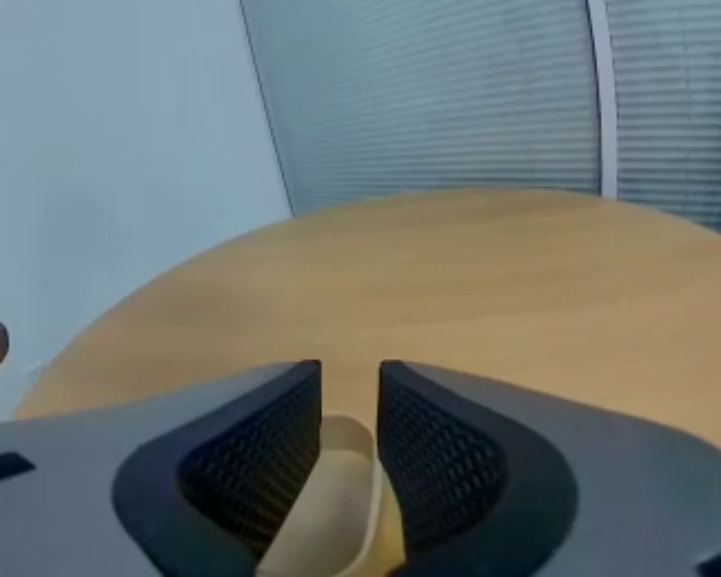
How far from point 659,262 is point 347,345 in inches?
14.70

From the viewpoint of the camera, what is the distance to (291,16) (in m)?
0.754

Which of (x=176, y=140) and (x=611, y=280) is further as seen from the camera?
(x=176, y=140)

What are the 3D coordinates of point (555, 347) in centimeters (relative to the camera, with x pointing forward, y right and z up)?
(28.4, 17.2, -5.9)

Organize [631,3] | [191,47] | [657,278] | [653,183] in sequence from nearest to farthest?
[657,278]
[631,3]
[653,183]
[191,47]

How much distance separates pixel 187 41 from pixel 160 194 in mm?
542

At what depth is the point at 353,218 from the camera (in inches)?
26.35

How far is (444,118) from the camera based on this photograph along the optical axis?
0.693 meters

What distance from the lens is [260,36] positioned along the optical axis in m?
0.858

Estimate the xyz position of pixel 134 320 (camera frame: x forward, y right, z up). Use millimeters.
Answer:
(461, -336, -64)

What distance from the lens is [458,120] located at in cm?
67.9

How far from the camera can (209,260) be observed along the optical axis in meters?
0.617

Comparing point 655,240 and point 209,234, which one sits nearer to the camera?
point 655,240

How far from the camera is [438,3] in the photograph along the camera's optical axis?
1.766 ft

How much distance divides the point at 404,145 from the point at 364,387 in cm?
67.5

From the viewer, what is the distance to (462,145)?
2.321 feet

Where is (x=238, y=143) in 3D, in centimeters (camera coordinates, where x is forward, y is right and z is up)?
(105.1, -43.4, 49.0)

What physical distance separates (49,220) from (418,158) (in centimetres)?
107.2

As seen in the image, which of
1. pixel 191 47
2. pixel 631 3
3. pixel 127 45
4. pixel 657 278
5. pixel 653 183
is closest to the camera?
pixel 657 278

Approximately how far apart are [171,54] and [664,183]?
4.626 feet

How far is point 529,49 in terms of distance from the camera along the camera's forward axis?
50.4cm

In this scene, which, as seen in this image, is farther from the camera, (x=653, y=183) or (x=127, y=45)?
(x=127, y=45)

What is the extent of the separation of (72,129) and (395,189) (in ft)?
3.236
